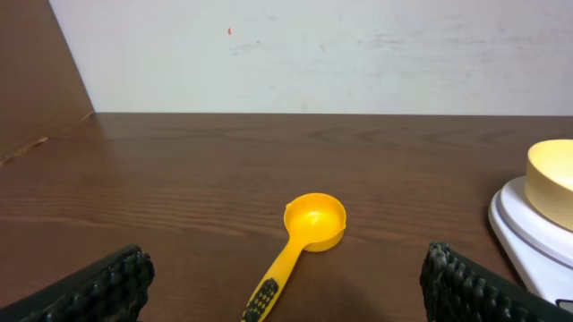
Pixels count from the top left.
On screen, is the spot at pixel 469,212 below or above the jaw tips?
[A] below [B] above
B

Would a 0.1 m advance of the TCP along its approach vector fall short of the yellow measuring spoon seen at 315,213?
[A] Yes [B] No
A

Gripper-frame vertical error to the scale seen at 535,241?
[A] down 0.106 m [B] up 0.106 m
A

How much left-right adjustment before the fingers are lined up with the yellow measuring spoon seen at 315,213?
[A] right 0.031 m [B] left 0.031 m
A

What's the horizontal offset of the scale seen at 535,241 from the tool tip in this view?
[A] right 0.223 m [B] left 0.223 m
A

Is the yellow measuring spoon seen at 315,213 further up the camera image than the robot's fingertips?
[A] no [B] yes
B

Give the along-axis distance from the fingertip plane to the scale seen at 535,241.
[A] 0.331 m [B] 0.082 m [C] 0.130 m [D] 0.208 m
C

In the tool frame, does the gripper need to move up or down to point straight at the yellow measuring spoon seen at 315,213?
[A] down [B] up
A

